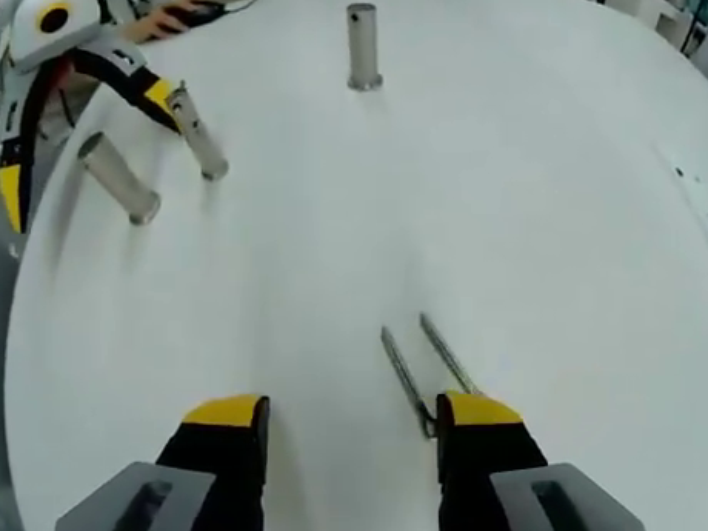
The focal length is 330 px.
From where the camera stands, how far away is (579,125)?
0.630 ft

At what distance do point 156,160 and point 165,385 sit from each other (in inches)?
6.42

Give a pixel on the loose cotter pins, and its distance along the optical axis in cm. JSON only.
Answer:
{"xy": [407, 373], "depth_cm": 13.0}

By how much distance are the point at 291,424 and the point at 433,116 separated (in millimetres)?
198

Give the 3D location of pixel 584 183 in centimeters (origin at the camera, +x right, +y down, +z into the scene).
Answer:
(14.9, -5.1, 16.7)

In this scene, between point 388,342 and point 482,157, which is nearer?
point 388,342

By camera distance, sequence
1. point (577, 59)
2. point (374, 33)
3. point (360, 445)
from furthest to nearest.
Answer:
point (577, 59) > point (374, 33) > point (360, 445)

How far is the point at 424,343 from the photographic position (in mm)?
136

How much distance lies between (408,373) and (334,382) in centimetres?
3.1

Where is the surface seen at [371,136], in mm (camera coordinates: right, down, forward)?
(11, -80, 192)

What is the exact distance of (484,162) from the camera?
17.8 cm

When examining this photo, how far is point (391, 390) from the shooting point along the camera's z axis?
128 millimetres

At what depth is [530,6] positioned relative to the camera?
1.038 feet

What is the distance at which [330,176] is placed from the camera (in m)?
0.179

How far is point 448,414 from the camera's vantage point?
0.298 feet

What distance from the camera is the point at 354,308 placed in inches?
5.69

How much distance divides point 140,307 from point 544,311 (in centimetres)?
20.8

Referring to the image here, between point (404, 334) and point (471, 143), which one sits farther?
point (471, 143)
